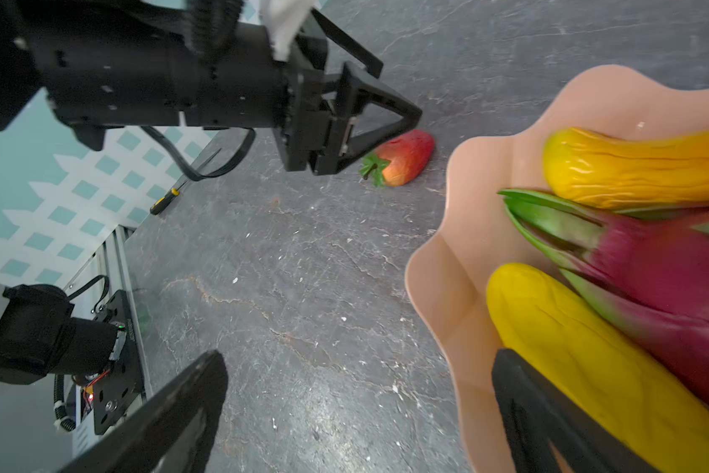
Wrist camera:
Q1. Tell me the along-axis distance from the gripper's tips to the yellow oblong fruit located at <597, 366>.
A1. About 1.9 cm.

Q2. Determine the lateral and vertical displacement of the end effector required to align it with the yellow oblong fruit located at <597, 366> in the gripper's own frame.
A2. Right by 10.6 cm and down by 2.7 cm.

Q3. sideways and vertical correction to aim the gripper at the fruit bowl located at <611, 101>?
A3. Right by 17.6 cm and up by 6.2 cm.

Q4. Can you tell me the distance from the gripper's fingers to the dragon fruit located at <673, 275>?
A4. About 14.1 cm.

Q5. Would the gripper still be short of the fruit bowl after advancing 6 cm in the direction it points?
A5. Yes.

